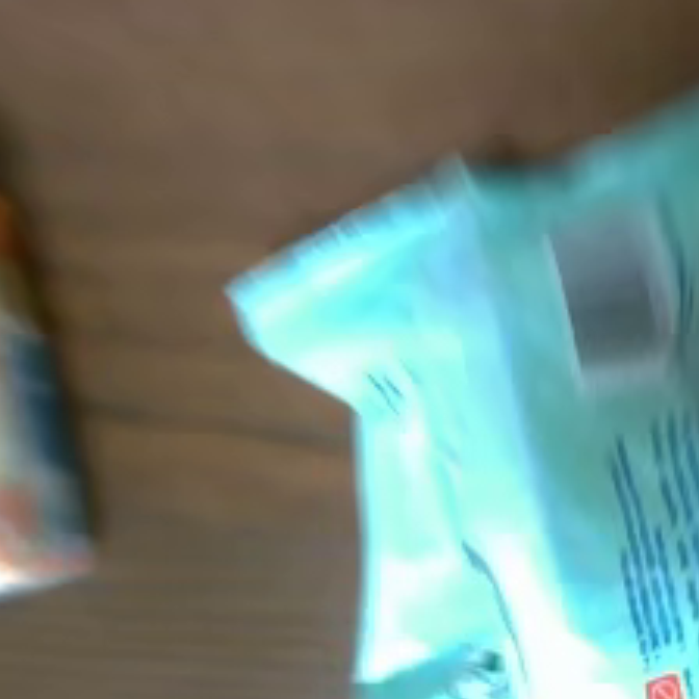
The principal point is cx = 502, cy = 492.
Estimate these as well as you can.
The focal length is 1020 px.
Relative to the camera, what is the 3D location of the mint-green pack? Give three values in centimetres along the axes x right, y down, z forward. -0.1, -2.8, 15.8
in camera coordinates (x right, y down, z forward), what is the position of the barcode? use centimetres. 1.7, -3.6, 15.7
